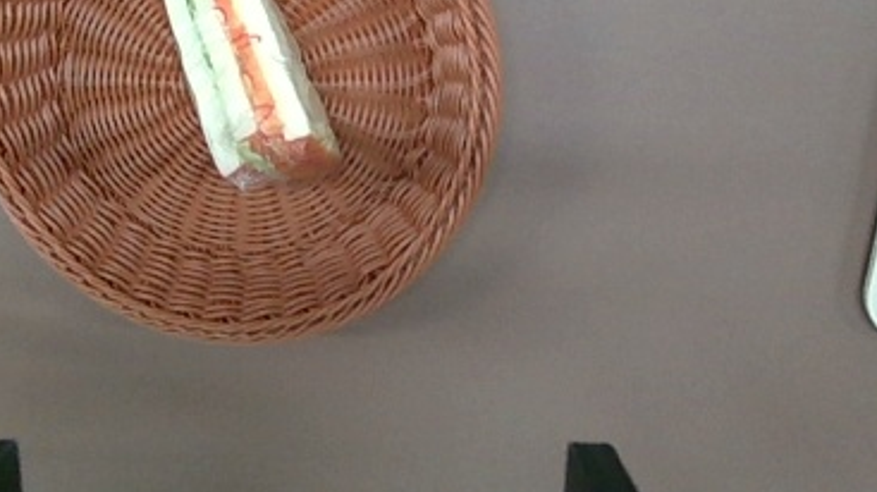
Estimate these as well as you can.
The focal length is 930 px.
In the photo, is the basket at <84, 123> right or left of the triangular white-bread sandwich?
[A] left [B] right
A
Would 90 centimetres of travel straight ahead put the fingertips further forward than the basket at <84, 123>?
[A] No [B] Yes
B
